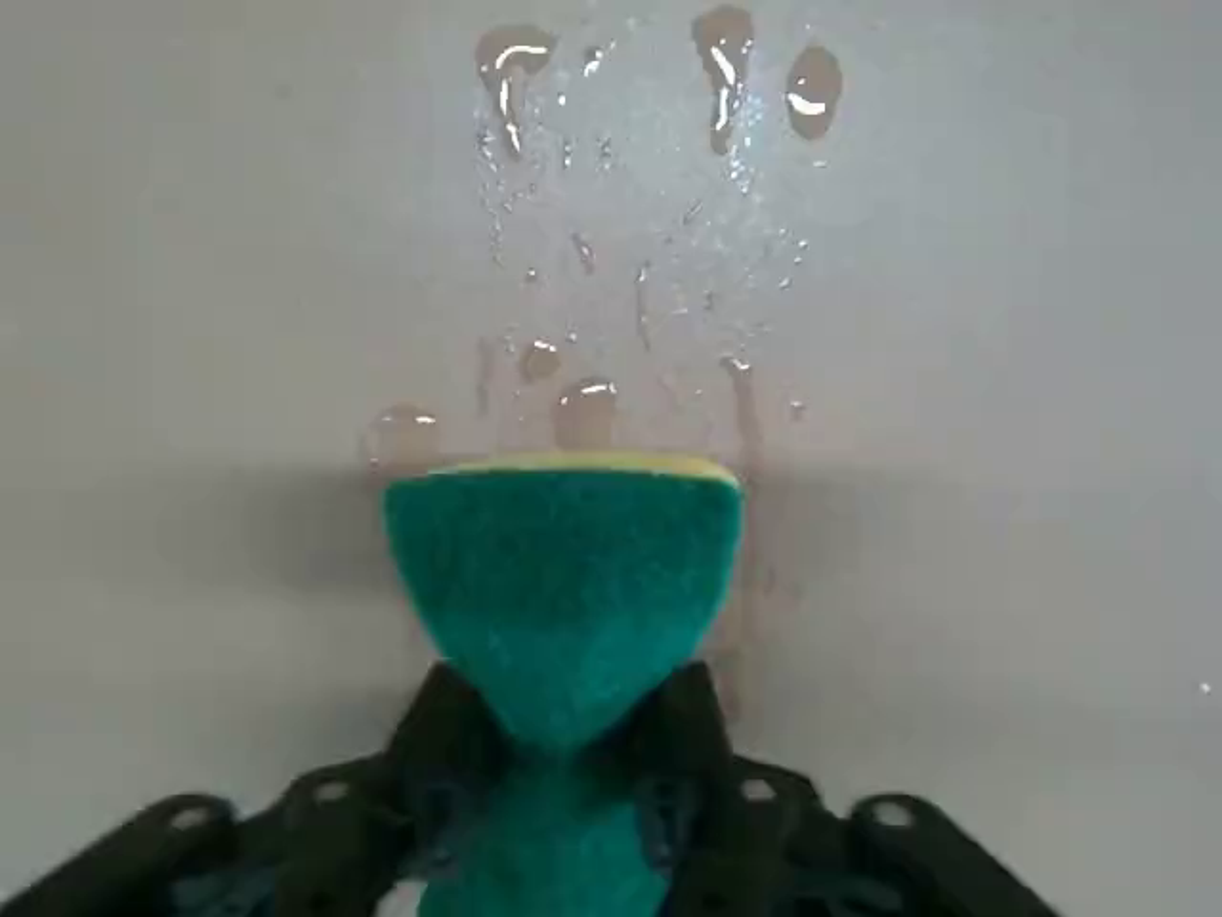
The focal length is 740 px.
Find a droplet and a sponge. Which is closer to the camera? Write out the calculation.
Droplet: at (816, 81), depth: about 15.7 cm
Sponge: at (566, 574), depth: about 12.6 cm
Comparison: 12.6 < 15.7
Answer: sponge
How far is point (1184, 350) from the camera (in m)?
0.16
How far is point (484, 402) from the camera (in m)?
0.17
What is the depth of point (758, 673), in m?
0.18
